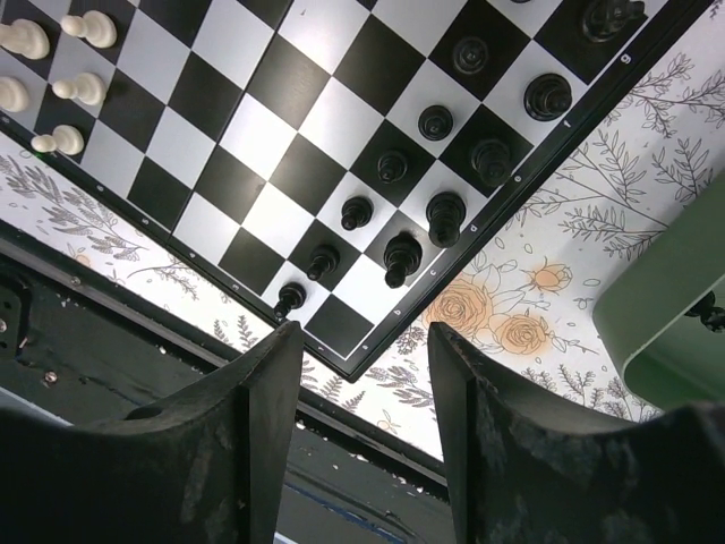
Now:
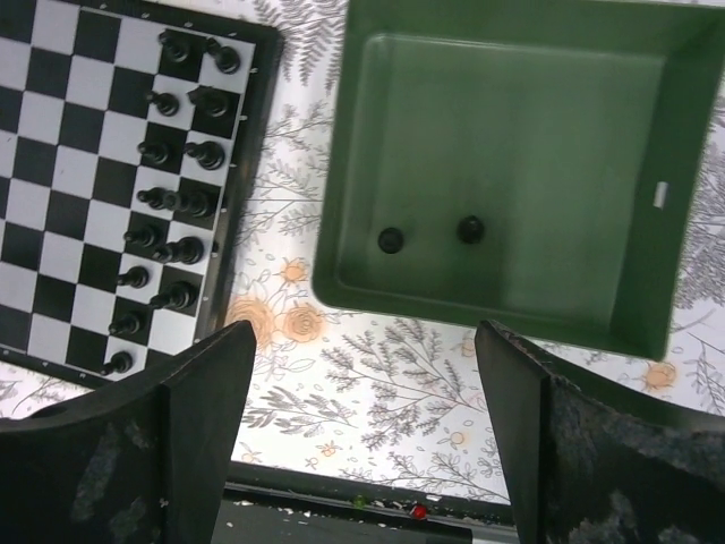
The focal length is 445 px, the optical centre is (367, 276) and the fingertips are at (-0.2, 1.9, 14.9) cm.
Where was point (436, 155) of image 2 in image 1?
out of view
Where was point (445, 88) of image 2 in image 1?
out of view
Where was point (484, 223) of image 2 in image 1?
out of view
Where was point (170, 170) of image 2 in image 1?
[471, 88]
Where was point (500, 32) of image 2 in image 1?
out of view
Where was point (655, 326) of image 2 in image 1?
out of view
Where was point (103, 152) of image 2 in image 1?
[380, 11]
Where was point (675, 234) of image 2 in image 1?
out of view
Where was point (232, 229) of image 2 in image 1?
[514, 206]
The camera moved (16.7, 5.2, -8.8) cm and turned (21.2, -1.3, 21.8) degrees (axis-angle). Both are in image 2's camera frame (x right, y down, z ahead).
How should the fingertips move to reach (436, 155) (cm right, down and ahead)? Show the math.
In image 1: out of view, so can't triangulate
Estimated depth ≈ 30.0 cm
Right of the camera = (x - centre x) · depth / focal length = (436 - 367) · 30.0 / 445 = 4.7 cm
Down from the camera = (y - centre y) · depth / focal length = (155 - 276) · 30.0 / 445 = -8.2 cm
Offset = (right, down, depth) - fingertips = (4.7, -8.2, 30.0) - (-0.2, 1.9, 14.9) = (4.9, -10.1, 15.1) cm
Between the fingers? no
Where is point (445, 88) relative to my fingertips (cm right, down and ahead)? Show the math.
In image 1: out of view, so can't triangulate
Estimated depth ≈ 29.5 cm
Right of the camera = (x - centre x) · depth / focal length = (445 - 367) · 29.5 / 445 = 5.2 cm
Down from the camera = (y - centre y) · depth / focal length = (88 - 276) · 29.5 / 445 = -12.5 cm
Offset = (right, down, depth) - fingertips = (5.2, -12.5, 29.5) - (-0.2, 1.9, 14.9) = (5.4, -14.4, 14.6) cm
Between the fingers? no
